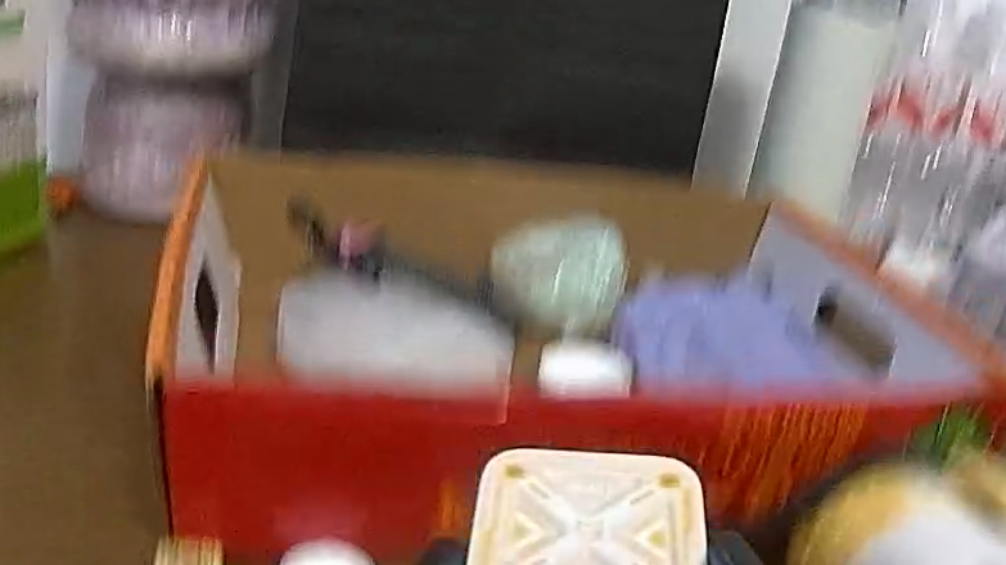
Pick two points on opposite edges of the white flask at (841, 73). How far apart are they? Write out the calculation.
Actual size ≈ 6.3 cm
Endpoints: (779, 57), (879, 83)
Apparent size = √((879 − 779)² + (83 − 57)²) = 103 px
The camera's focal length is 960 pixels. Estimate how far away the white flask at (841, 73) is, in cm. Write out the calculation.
Distance = focal length × actual size / apparent size = 960 × 6.3 / 103 = 58.7 cm
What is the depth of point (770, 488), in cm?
32.8
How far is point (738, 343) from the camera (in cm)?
45.4
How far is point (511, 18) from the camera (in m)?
0.534
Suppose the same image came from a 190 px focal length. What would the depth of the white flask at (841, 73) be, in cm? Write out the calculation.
Distance = focal length × actual size / apparent size = 190 × 6.3 / 103 = 11.6 cm
